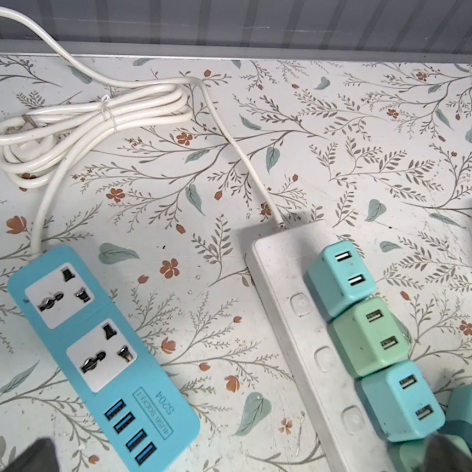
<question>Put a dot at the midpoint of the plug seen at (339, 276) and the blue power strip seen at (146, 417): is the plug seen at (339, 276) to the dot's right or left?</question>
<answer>Right</answer>
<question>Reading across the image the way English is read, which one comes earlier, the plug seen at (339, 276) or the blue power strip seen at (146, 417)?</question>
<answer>The blue power strip</answer>
